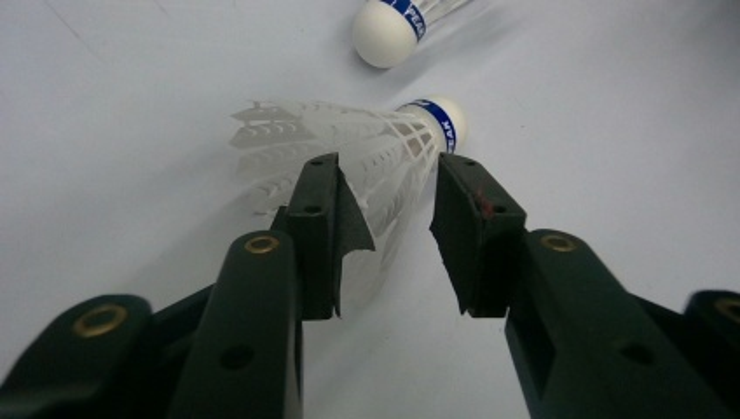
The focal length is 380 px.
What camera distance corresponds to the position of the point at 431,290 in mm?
141

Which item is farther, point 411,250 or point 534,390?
point 411,250

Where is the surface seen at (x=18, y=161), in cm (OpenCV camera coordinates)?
(-11.2, -1.5, 11.9)

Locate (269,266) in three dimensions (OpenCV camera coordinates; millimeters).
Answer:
(-18, 10, 69)

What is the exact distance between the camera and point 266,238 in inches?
3.03

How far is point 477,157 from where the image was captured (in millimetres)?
160

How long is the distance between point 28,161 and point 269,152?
7.5 cm

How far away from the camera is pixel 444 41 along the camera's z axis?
171 millimetres

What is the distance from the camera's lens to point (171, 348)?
0.06 metres

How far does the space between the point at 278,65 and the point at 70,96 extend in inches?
2.82

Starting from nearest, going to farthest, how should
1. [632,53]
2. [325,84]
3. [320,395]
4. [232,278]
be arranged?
[232,278] < [320,395] < [325,84] < [632,53]

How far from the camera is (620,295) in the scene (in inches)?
2.43

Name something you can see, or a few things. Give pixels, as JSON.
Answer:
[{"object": "white feathered shuttlecock", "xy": [349, 152]}]

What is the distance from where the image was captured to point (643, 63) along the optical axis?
7.73 inches

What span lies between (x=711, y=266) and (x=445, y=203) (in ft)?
0.52

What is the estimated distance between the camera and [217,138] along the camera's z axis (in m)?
0.14

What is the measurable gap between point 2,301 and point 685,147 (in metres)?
0.28

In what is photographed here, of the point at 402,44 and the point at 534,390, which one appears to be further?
the point at 402,44
